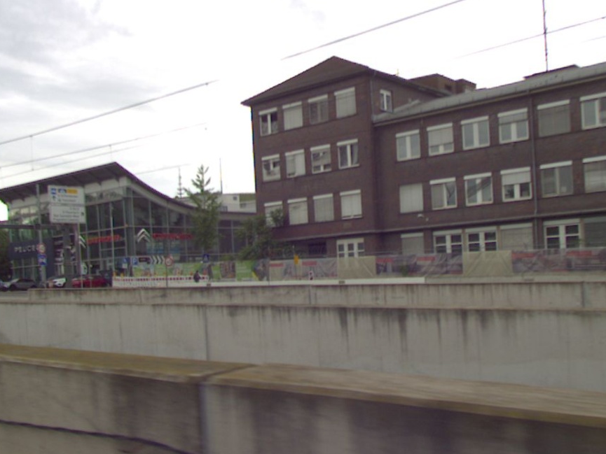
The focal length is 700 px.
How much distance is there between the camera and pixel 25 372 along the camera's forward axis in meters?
21.6

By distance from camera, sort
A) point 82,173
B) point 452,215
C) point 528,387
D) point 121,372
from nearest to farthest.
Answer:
point 528,387 < point 121,372 < point 452,215 < point 82,173

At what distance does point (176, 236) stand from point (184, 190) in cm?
520

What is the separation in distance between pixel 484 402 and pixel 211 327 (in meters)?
6.77

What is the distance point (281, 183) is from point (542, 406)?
4807 cm

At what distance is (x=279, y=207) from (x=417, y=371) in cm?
4660

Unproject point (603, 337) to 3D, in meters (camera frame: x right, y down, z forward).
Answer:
(4.52, 1.63, 10.56)

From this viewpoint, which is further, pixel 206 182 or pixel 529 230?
pixel 206 182

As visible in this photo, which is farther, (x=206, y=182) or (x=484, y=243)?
(x=206, y=182)

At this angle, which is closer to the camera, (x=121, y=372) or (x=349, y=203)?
(x=121, y=372)

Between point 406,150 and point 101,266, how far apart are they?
3517cm

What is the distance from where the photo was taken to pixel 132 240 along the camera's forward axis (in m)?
71.3

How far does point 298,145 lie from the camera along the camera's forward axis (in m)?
57.3

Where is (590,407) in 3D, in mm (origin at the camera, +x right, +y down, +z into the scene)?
(4381, 2694, 10647)

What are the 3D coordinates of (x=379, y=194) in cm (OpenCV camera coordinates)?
(574, -233, 5357)

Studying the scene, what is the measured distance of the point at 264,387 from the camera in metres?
15.0

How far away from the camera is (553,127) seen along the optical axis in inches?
1795

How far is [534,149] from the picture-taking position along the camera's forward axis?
152 feet

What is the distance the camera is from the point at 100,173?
71708mm

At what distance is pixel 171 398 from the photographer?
55.7 feet

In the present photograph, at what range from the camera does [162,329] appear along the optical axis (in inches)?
676

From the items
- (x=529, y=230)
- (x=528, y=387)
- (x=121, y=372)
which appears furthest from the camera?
(x=529, y=230)

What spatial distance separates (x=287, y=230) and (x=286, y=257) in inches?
92.5
